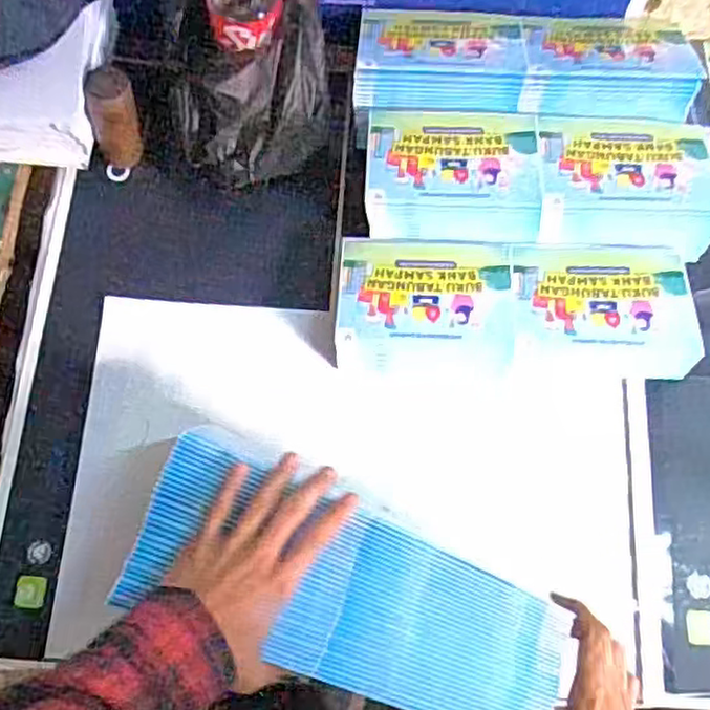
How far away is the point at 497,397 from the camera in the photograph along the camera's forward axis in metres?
0.621

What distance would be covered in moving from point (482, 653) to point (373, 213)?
372mm

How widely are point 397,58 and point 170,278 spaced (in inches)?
11.82

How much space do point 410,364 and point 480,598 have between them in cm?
20.6

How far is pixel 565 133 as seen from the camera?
67.5 cm

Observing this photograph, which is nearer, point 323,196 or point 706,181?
point 706,181

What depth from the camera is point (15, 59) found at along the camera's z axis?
0.652 meters

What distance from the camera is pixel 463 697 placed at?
48.5cm

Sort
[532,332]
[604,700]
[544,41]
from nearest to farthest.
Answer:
[604,700] → [532,332] → [544,41]

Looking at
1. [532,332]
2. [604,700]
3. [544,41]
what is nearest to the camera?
[604,700]

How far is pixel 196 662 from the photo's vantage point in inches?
16.62

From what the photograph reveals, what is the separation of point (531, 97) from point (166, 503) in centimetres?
47.8

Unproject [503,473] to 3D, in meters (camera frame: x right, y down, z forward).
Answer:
(0.126, 0.101, 0.620)

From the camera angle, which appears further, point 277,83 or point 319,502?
point 277,83

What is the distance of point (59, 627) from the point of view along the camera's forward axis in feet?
2.003

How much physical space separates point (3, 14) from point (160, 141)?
165 mm

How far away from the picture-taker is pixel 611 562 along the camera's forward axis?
2.008 ft

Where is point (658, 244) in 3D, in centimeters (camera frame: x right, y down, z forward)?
(26.9, -9.8, 65.3)

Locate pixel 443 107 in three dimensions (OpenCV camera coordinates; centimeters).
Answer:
(8.2, -23.2, 68.9)

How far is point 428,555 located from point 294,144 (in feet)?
1.272

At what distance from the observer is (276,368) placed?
2.213 feet

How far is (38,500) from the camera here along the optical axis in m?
0.638
